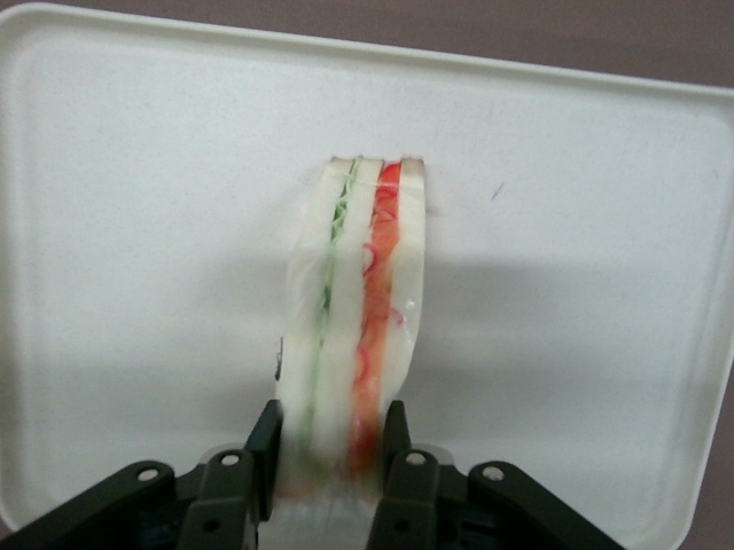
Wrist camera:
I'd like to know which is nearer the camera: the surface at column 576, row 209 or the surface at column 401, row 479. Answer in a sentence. That would be the surface at column 401, row 479.
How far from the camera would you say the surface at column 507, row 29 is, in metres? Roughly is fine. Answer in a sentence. The surface at column 507, row 29 sits about 0.21 meters away.
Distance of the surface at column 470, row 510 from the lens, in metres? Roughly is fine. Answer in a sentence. It's roughly 0.10 meters from the lens.
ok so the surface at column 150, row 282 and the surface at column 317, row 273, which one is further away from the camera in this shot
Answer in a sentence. The surface at column 150, row 282, it's more distant.
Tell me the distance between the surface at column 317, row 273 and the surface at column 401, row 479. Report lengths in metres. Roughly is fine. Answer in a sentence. They're about 0.07 meters apart.
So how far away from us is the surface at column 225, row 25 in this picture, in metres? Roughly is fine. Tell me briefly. Close to 0.20 meters.
